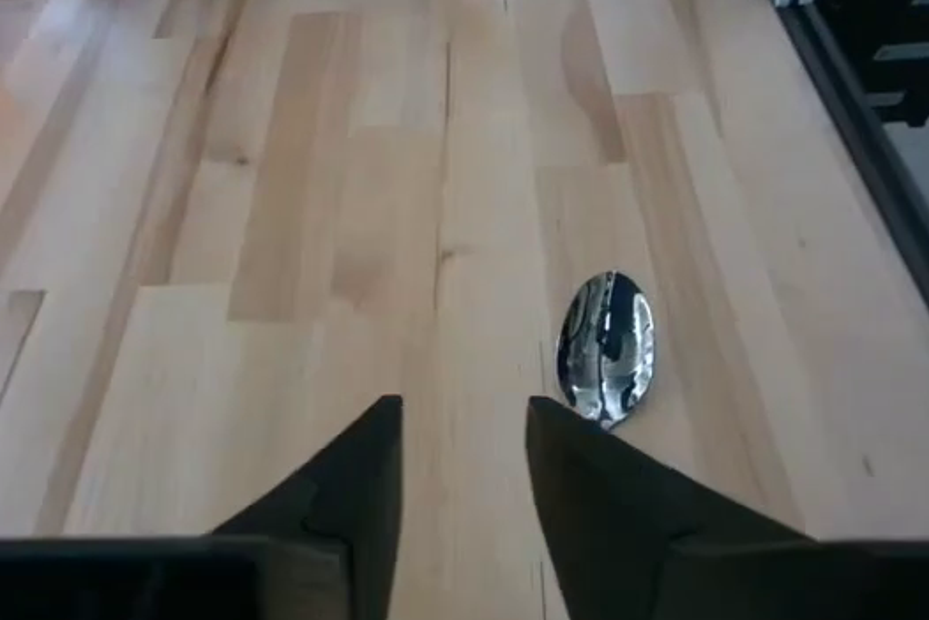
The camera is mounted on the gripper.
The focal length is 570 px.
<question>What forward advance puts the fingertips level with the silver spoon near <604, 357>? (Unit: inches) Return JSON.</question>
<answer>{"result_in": 3.3}</answer>
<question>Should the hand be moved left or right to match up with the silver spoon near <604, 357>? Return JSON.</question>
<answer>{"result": "right"}</answer>
